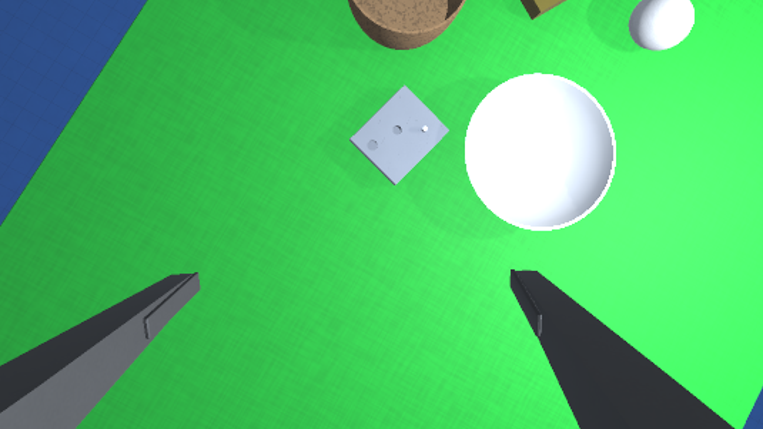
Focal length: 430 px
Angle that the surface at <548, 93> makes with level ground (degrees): 52
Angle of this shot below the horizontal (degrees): 85
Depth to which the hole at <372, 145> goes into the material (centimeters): 0.6
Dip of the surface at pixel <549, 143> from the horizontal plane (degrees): 1
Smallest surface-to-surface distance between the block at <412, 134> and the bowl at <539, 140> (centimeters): 1.9
